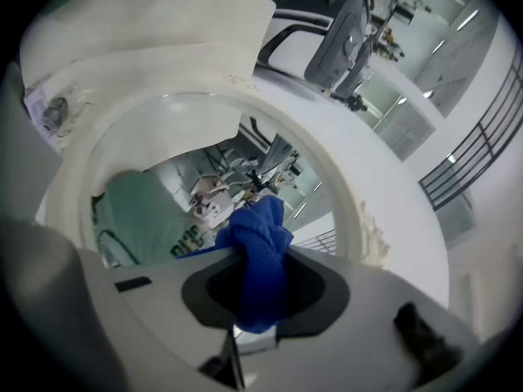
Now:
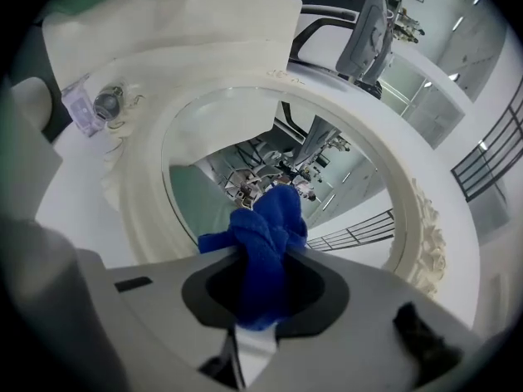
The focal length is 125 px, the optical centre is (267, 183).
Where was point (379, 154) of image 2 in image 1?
[328, 170]
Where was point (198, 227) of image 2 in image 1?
[146, 236]
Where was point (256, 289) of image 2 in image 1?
on the gripper
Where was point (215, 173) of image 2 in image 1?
[181, 178]
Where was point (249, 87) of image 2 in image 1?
[197, 93]
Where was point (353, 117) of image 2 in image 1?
[302, 128]
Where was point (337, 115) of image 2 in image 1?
[286, 125]
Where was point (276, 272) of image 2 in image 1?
on the gripper
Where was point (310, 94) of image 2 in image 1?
[260, 102]
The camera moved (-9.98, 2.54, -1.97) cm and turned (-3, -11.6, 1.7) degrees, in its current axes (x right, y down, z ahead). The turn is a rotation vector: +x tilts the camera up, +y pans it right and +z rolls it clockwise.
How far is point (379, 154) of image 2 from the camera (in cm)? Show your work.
Match in image 1: (328, 170)
Lens distortion: too large to triangulate
Depth ≈ 25.7 cm
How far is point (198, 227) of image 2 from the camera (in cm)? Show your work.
Match in image 1: (146, 236)
Lens distortion: too large to triangulate
Depth ≈ 53.3 cm
